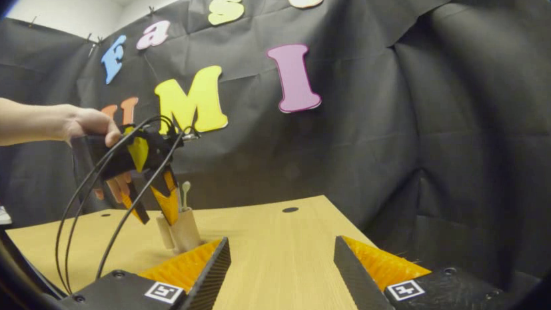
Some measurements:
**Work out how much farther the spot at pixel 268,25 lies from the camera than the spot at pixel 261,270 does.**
~20.3 inches.

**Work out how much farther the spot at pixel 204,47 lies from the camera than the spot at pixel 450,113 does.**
~16.1 inches.

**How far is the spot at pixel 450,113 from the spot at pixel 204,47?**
~42.9 inches.

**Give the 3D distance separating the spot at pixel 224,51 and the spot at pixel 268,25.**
~10.0 inches.

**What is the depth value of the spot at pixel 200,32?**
~35.7 inches.

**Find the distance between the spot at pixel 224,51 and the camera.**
~34.3 inches.

